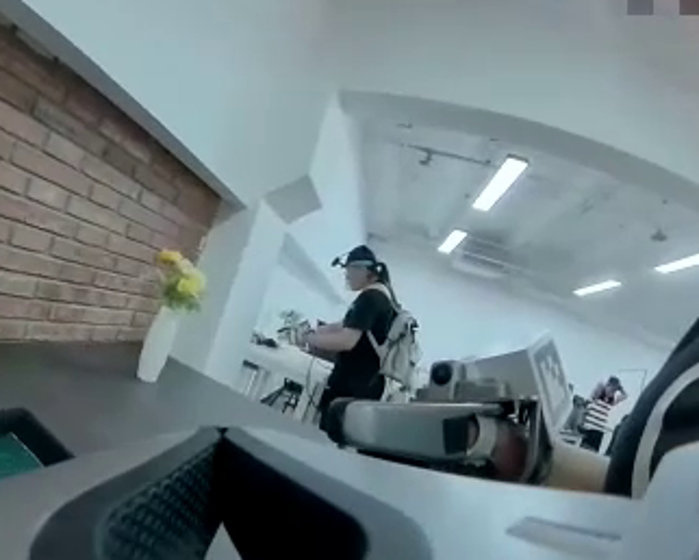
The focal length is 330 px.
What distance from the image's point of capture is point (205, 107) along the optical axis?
0.82 meters

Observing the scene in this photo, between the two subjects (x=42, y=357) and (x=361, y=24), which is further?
(x=361, y=24)

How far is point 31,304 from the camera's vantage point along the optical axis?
1.714ft

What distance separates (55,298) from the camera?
0.59 metres

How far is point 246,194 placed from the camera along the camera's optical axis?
3.980 ft

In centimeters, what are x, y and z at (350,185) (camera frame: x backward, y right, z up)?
(-339.6, 3.9, 95.9)

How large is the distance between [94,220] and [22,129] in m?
0.31

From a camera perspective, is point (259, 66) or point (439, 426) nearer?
point (439, 426)

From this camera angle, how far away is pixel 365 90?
143.1 centimetres

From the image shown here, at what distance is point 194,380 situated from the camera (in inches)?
34.84

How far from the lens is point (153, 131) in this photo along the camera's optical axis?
0.71 m

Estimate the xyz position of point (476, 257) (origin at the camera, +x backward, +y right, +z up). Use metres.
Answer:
(-5.626, 2.076, 0.360)

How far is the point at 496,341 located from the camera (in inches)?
222.74

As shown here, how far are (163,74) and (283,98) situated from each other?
0.75 meters

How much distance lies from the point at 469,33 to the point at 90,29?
5.418 ft

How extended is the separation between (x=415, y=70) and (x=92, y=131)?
1.39 meters

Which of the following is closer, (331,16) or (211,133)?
(211,133)
